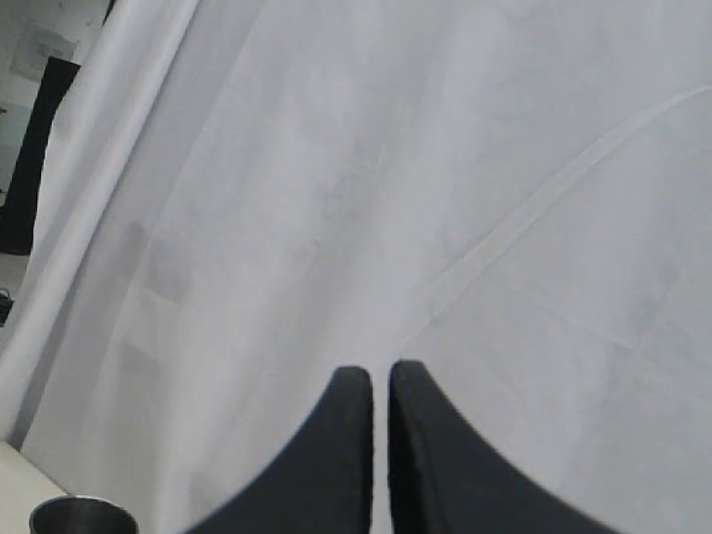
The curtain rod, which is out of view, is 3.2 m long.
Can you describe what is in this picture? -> A large sheet of pale, hanging fabric fills most of the view, with two dark gripper fingers at the bottom, a dark round object in the lower left corner and a dark upright shape at the left edge.
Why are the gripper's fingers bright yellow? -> They aren't yellow; the gripper's fingers are black or very dark.
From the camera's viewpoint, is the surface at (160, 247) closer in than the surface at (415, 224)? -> No.
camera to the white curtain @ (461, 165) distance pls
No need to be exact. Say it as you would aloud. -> Sixty-three centimetres.
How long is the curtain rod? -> The curtain rod is 3.2 m long.
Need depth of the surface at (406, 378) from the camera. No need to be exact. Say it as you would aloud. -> Eleven centimetres.
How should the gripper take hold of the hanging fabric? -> Pinch a loose fold or an edge gently between the fingers and move slowly so it doesn't get pulled down or snagged.
